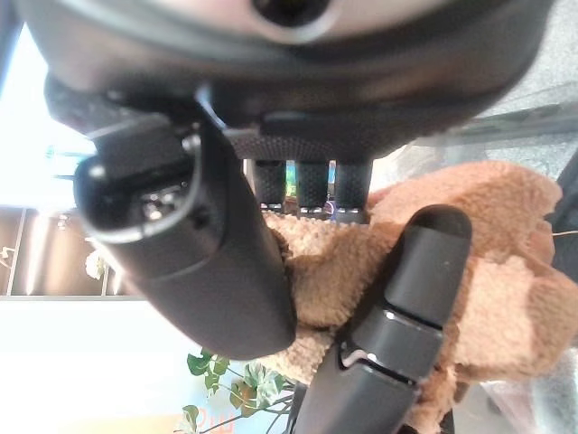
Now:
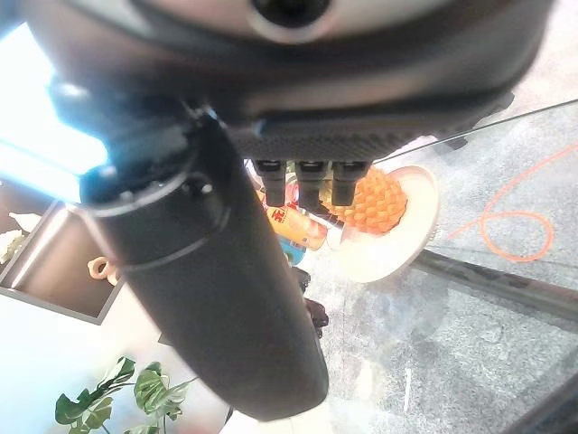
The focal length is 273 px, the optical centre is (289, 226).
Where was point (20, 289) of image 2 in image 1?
[122, 295]
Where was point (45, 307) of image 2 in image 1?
[146, 302]
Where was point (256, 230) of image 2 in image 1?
on the gripper
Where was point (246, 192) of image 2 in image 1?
on the gripper
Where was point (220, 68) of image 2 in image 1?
on the gripper
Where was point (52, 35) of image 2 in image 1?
on the gripper
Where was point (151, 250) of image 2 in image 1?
on the gripper
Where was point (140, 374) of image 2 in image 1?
hidden
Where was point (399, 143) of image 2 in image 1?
on the gripper
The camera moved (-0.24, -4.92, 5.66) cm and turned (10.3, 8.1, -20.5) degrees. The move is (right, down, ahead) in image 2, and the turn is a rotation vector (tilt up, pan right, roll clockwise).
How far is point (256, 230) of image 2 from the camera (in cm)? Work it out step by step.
Match in image 1: it moves with the camera, so can't triangulate
Estimated depth ~ 7.9 cm
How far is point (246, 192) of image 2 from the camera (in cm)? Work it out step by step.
Match in image 1: it moves with the camera, so can't triangulate
Estimated depth ~ 7.5 cm
